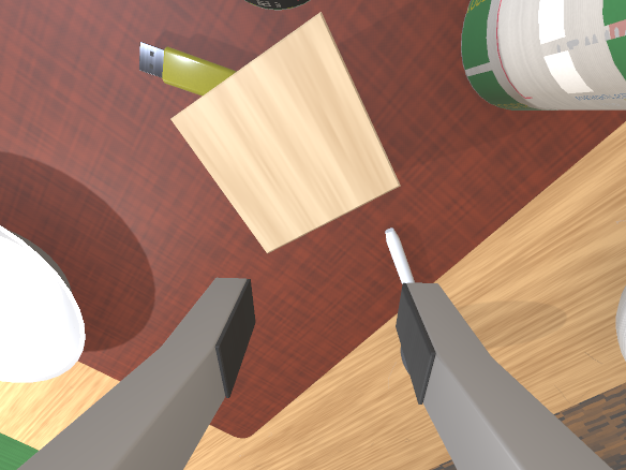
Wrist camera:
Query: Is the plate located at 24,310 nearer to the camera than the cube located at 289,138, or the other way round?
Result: The cube.
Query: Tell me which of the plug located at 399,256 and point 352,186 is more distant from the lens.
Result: The plug located at 399,256.
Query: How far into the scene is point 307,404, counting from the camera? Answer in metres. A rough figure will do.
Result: 0.23 metres.
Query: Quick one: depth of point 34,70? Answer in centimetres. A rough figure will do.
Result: 14 centimetres.
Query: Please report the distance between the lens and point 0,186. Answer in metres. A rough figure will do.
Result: 0.17 metres.
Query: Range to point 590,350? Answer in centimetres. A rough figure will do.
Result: 19 centimetres.
